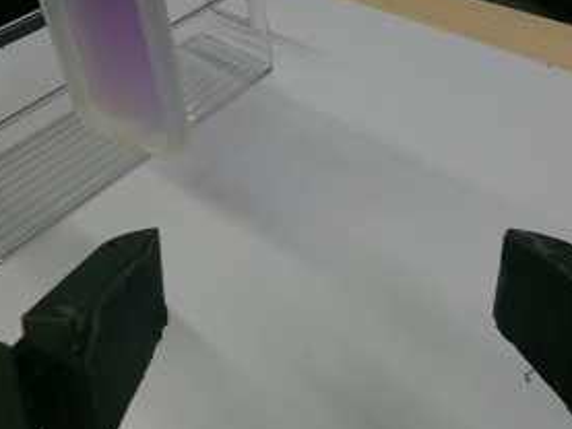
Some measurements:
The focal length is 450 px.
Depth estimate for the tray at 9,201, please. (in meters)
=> It's about 0.293 meters away.
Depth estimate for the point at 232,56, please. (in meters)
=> It's about 0.371 meters away.
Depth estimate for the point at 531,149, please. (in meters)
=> It's about 0.274 meters away.
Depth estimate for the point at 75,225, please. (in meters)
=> It's about 0.275 meters away.
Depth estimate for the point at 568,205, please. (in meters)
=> It's about 0.245 meters away.
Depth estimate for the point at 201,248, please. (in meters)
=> It's about 0.254 meters away.
